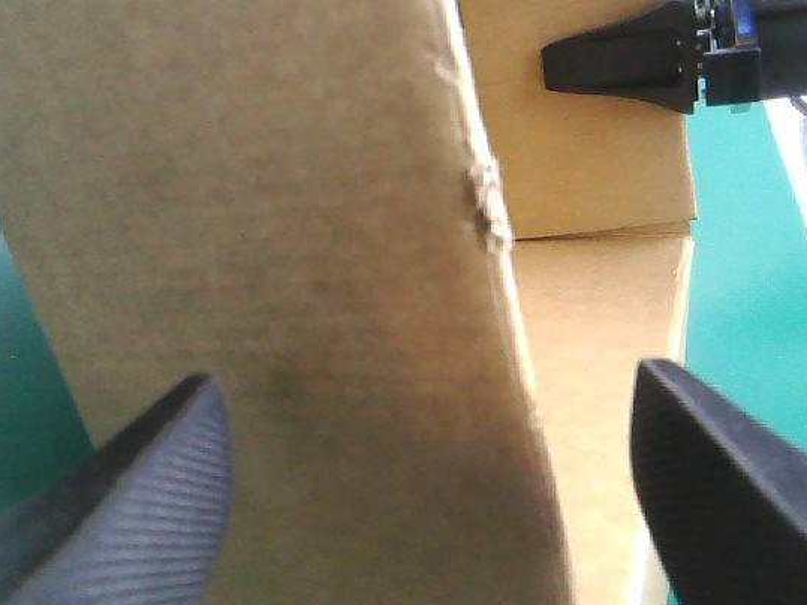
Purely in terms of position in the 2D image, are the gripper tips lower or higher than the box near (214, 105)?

lower

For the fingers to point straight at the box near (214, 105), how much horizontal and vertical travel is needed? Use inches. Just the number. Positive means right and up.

(-1.3, +1.9)

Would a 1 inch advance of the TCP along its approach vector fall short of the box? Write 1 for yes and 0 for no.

0

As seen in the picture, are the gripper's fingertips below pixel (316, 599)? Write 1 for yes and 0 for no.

0

